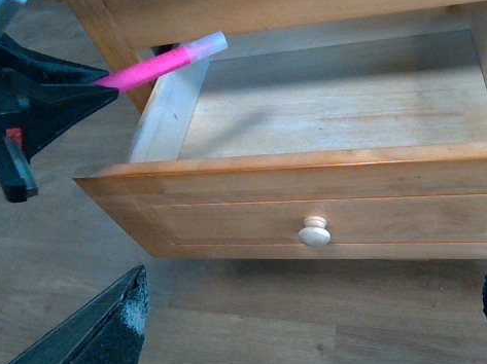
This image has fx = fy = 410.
the drawer at [408, 215] depth along approach from the jaw tips (meters): 0.178
lateral gap from the jaws to the drawer at [408, 215] (meters; count right as positive): 0.091
